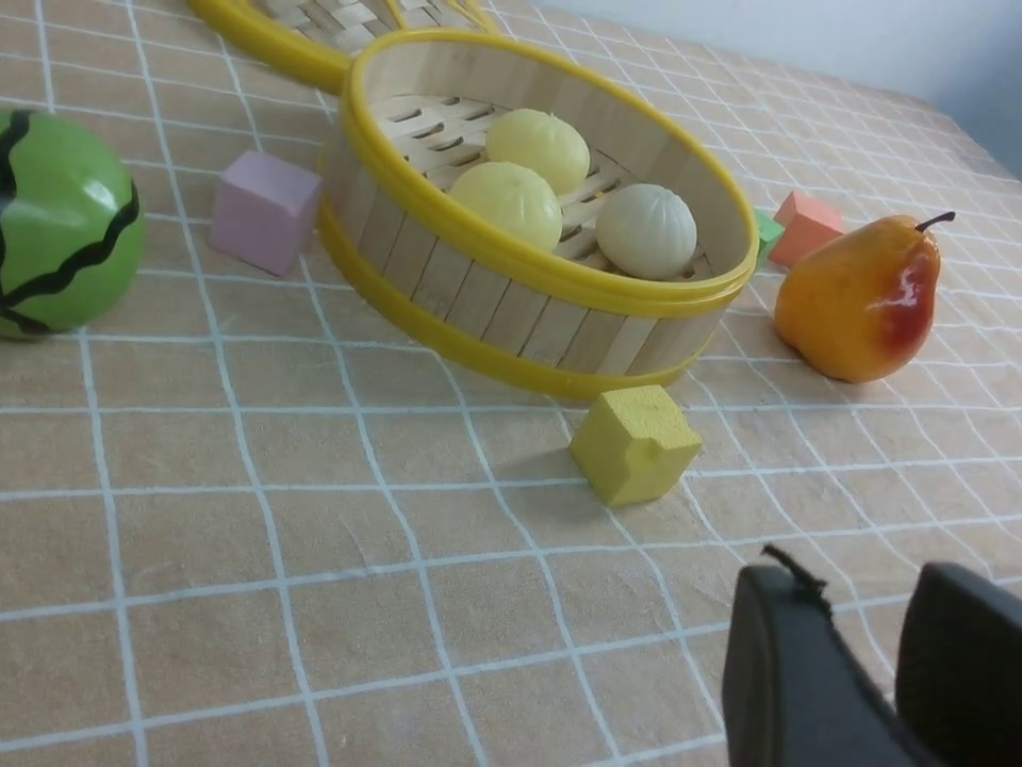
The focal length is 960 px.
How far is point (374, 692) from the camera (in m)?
0.300
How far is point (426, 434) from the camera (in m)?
0.391
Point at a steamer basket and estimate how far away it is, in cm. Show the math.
Position in the image: (569, 328)
Edge pixels: (340, 125), (721, 316)
Apparent span = √((721 − 340)² + (316 − 125)²) = 426 px
Physical span ≈ 19.5 cm
Depth = focal length × physical span / apparent span = 960 × 19.5 / 426 = 43.9 cm
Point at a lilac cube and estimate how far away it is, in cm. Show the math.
Position in the image: (266, 190)
Edge pixels: (242, 259), (285, 160)
Apparent span = √((285 − 242)² + (259 − 160)²) = 108 px
Physical span ≈ 4.7 cm
Depth = focal length × physical span / apparent span = 960 × 4.7 / 108 = 41.8 cm
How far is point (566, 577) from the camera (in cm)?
36.2
